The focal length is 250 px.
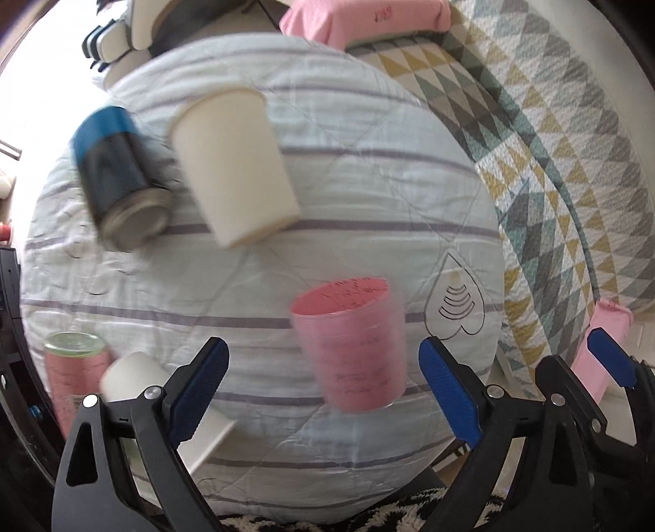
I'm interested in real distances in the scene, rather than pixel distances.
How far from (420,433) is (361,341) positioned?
5.54 inches

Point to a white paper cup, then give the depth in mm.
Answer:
(238, 164), 122 mm

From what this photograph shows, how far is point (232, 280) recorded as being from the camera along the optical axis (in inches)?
6.72

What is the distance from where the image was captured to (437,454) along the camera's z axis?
181mm

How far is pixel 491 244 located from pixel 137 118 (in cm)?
36.0

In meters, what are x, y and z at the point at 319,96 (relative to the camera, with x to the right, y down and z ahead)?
(-0.002, -0.149, 0.182)

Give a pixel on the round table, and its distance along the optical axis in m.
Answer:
[369,172], 0.182 m

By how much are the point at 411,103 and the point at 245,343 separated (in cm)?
25.6

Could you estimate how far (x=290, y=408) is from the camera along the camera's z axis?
0.17 metres

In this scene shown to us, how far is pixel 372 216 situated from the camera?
7.11 inches

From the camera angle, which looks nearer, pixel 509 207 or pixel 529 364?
pixel 509 207

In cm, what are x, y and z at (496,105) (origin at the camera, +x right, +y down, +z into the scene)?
(65.3, -61.0, 61.9)

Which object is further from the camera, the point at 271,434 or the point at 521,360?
the point at 521,360

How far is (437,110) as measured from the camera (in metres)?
0.57

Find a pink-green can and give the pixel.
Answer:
[70,377]

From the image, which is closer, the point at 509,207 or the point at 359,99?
the point at 359,99

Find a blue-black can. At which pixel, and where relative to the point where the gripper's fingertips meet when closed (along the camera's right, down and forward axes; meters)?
(119,176), offset (-0.128, -0.093, -0.018)

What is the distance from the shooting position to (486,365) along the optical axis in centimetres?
18.5

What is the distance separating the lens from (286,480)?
163mm

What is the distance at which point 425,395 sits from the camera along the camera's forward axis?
177 mm

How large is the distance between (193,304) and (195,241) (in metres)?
0.05
